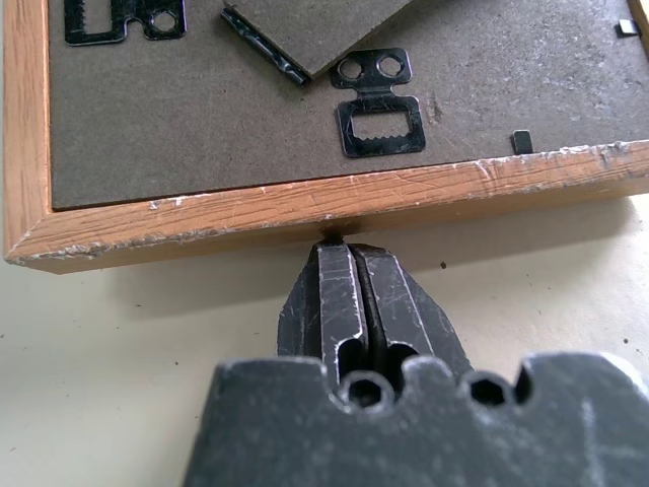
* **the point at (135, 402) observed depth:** 10.6cm
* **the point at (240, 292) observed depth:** 11.6cm
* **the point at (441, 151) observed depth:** 10.0cm
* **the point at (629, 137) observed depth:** 10.8cm
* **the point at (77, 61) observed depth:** 9.7cm
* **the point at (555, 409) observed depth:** 4.6cm
